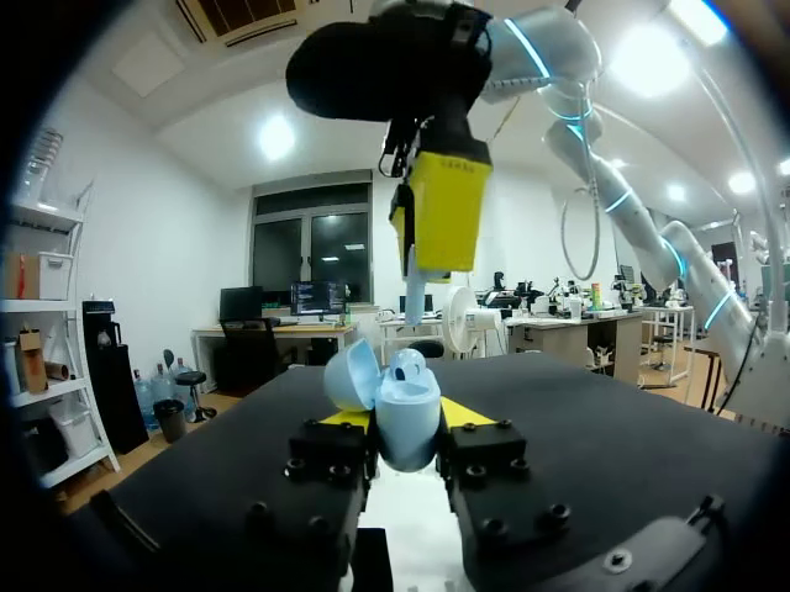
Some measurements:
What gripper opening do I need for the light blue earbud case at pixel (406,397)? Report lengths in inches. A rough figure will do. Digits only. 1
